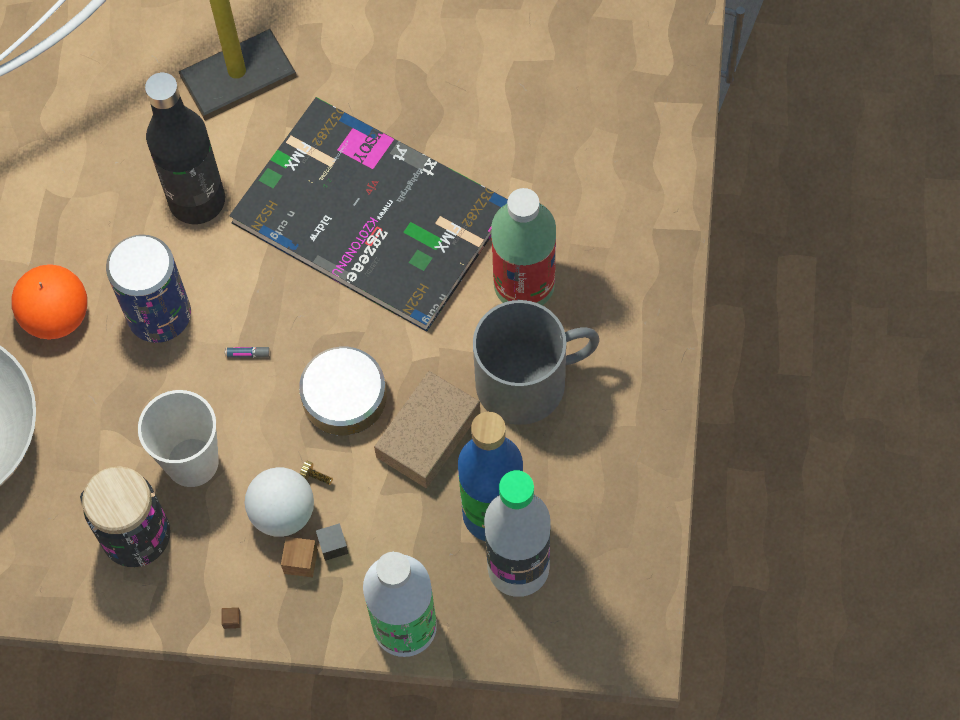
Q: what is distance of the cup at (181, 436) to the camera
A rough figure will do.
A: 2.1 m.
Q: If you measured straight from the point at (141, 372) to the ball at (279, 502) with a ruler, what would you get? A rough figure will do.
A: 0.2 m.
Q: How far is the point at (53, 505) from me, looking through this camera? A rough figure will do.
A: 2.1 m.
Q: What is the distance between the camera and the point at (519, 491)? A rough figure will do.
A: 1.8 m.
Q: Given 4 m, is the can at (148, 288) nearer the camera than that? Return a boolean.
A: True
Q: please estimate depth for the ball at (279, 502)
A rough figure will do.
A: 2.0 m.
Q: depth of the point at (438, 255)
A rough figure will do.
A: 2.2 m.
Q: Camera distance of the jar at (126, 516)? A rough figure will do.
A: 2.0 m.
